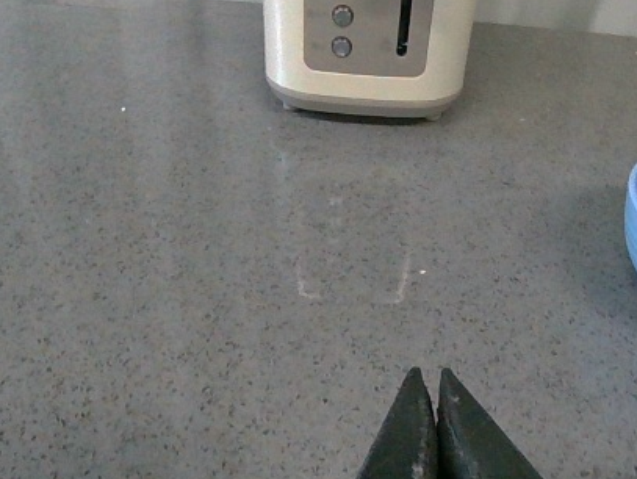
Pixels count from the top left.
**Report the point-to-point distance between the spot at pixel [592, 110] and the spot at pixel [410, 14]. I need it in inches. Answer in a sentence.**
I'd say 8.4 inches.

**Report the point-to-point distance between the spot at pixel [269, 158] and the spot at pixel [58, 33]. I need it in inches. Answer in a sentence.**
I'd say 12.7 inches.

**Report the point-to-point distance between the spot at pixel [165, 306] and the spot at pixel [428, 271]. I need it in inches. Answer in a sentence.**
I'd say 6.0 inches.

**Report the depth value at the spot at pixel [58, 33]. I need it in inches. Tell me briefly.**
About 25.2 inches.

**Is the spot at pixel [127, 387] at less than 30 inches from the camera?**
Yes

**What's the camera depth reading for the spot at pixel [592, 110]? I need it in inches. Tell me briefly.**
Around 21.1 inches.

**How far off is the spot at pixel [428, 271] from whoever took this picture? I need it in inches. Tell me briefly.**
14.5 inches.

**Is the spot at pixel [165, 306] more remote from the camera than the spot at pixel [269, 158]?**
No

